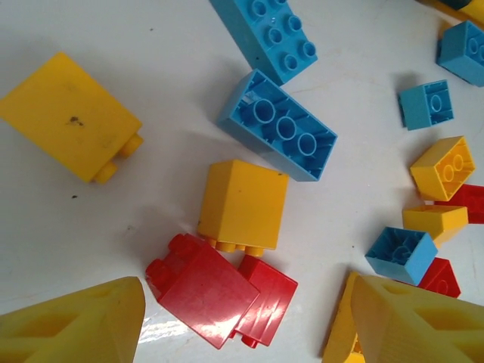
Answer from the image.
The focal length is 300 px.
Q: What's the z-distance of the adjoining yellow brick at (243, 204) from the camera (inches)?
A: 5.5
